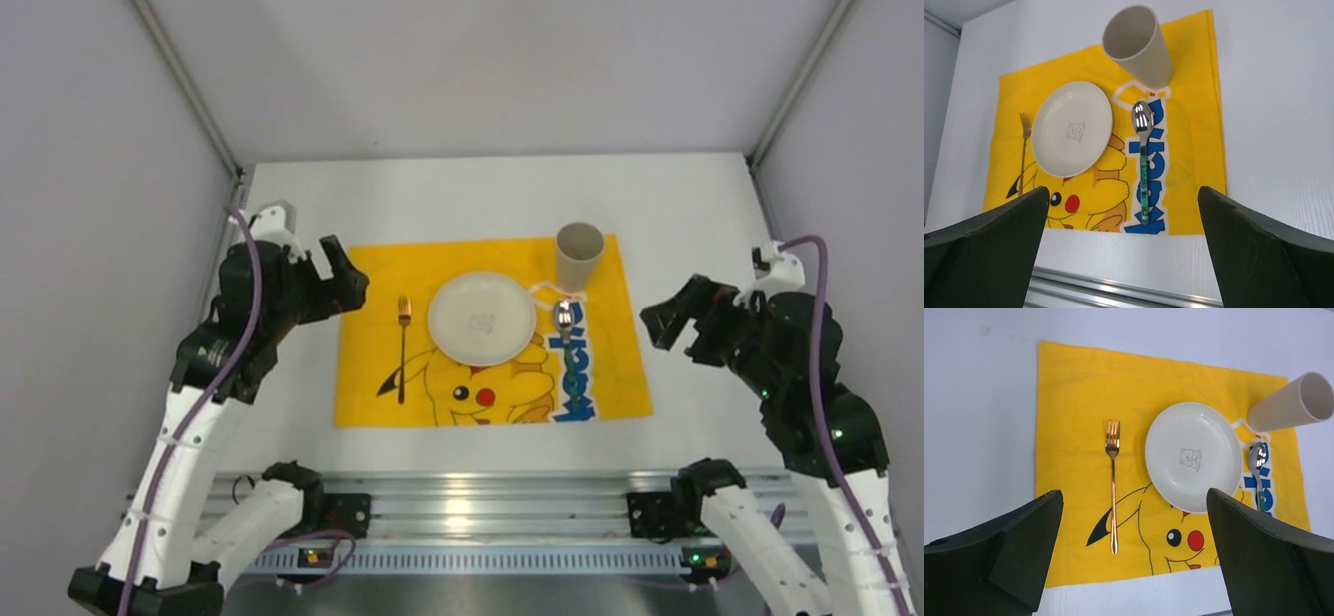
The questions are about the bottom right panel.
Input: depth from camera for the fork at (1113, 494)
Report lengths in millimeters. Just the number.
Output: 405
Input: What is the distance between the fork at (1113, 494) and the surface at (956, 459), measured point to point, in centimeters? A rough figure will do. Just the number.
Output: 23
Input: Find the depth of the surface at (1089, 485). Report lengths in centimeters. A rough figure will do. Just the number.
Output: 40
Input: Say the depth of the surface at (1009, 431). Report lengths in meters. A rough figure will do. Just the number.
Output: 0.37
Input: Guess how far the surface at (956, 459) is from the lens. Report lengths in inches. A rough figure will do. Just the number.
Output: 14
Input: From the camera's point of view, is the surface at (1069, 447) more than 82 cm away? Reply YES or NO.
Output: NO
